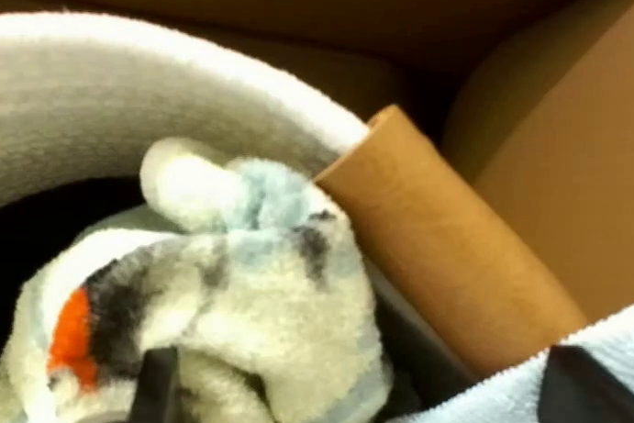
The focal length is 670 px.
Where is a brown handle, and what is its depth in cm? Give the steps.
Position in the image: (446, 247)
Opposite edges: (349, 150), (536, 352)
Apparent size = √((536 − 349)² + (352 − 150)²) = 275 px
True size ≈ 6.3 cm
Distance from the camera = focal length × true size ÷ apparent size = 670 × 6.3 ÷ 275 = 15.3 cm
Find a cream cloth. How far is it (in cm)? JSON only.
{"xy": [281, 293], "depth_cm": 15.3}
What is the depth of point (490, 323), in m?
0.156
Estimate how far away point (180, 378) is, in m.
0.159
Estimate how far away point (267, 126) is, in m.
0.163
